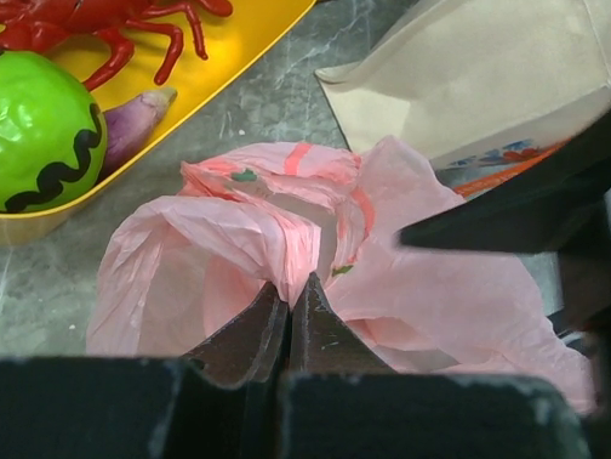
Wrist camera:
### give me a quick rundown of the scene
A dark gripper is at a crumpled pink plastic bag on a grey surface. At the upper left, a yellow container holds a red crab-like toy, a green round object with a dark wavy stripe and a purple item. A cream-coloured bag lies at the upper right.

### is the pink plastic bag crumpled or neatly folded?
crumpled

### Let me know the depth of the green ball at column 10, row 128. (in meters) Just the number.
0.199

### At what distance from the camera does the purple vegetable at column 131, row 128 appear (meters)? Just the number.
0.331

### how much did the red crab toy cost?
can't tell from the photo

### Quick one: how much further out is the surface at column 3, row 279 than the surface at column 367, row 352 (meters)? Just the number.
0.215

